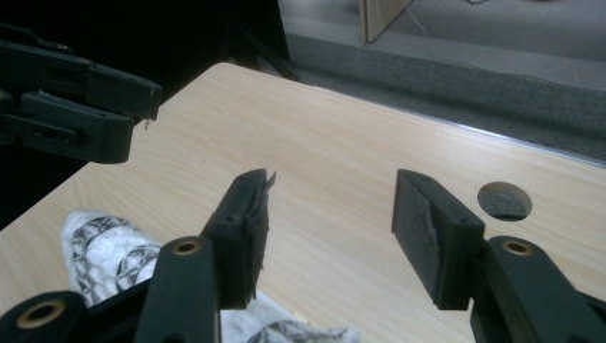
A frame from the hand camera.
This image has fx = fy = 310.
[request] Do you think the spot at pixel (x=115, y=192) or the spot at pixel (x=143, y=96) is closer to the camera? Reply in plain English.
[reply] I'd say the spot at pixel (x=143, y=96).
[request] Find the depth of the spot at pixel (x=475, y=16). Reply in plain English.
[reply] Somewhere near 1.62 meters.
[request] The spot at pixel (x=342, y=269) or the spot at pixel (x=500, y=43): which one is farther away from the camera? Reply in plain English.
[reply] I'd go with the spot at pixel (x=500, y=43).
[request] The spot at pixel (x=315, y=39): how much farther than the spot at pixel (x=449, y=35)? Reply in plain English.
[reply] Something like 0.25 meters.
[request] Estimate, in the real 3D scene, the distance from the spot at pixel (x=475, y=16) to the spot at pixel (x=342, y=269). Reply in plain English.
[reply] I get 1.82 meters.
